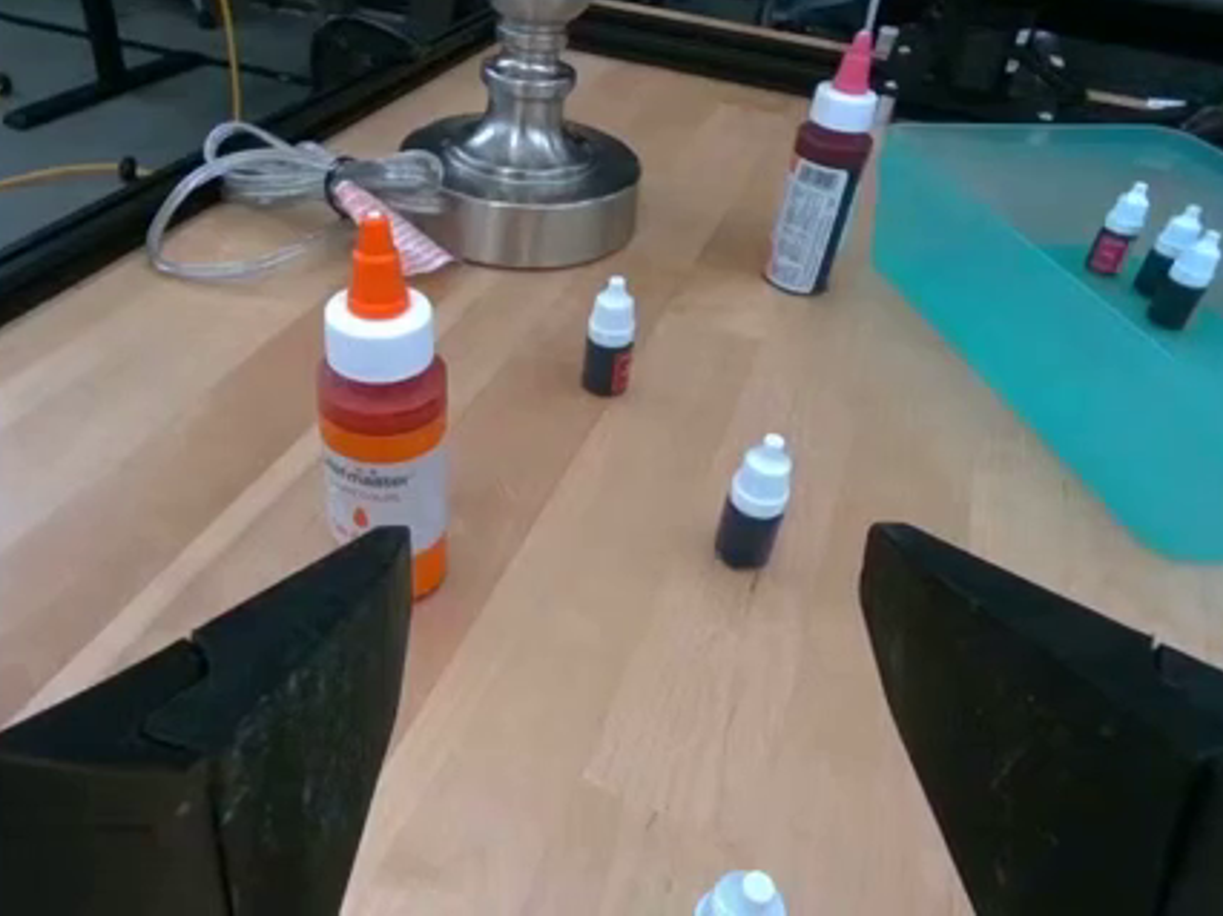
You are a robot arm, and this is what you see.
Suppose scene points in front of the lens get negative z values. Which object's z is the minimum of the two, the orange-topped bottle at 377,371 or the tiny bottle at 615,308?
Options: the tiny bottle | the orange-topped bottle
Answer: the tiny bottle
If the photo is cropped starting at the upper edge, would the tiny bottle at 615,308 be removed before the pink-topped bottle at 836,130?
Options: yes | no
Answer: no
If someone looks at this photo as it is, which side, right or left, should they search for the pink-topped bottle at 836,130?
Options: left | right
Answer: right
If the pink-topped bottle at 836,130 and the tiny bottle at 615,308 were packed in a box in reverse order from how the photo shows them, which side would the tiny bottle at 615,308 be on, left or right?
Options: left | right
Answer: right
If a robot sorting these two by position mixed up its rule and ordered them left-to-right instead of right-to-left, which comes first, the tiny bottle at 615,308 or the orange-topped bottle at 377,371?
Options: the tiny bottle | the orange-topped bottle
Answer: the orange-topped bottle
